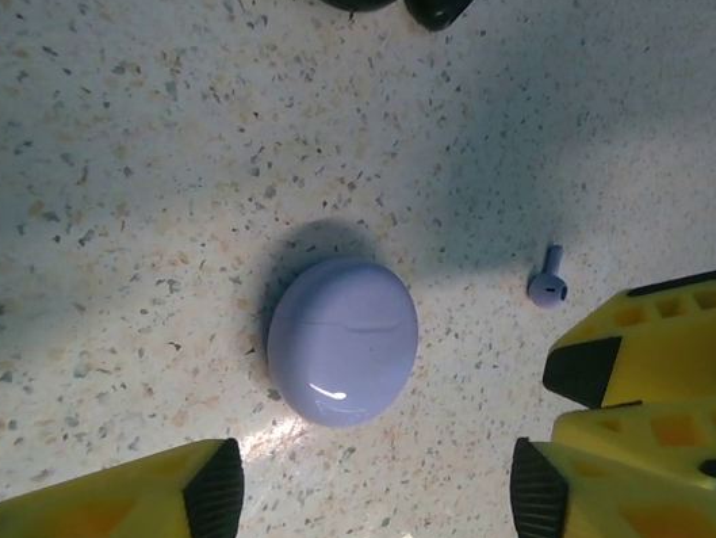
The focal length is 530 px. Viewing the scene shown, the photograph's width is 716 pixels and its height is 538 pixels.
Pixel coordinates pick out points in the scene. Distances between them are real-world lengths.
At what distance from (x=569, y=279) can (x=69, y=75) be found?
227 mm

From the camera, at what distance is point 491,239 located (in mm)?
215

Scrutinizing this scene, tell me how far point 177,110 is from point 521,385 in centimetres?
18.7

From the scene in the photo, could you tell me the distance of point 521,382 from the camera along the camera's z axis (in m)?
0.240

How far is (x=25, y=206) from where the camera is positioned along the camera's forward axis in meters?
0.110

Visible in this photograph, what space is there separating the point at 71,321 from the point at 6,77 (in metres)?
0.052

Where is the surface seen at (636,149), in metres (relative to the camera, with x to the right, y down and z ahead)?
(0.159, -0.068, 0.296)

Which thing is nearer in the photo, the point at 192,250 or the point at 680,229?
the point at 192,250

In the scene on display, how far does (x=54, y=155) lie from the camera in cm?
11.2

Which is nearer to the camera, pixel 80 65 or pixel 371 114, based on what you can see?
pixel 80 65

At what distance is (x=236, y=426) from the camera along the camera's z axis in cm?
14.7

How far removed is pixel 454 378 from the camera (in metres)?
0.208

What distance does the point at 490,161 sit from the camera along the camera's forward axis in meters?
0.209

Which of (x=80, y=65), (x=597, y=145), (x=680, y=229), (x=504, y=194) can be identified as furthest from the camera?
(x=680, y=229)

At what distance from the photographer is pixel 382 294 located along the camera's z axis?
0.495 feet

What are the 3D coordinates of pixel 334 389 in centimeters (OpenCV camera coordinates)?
(-0.6, 3.2, 14.2)

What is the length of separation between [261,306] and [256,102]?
56 millimetres
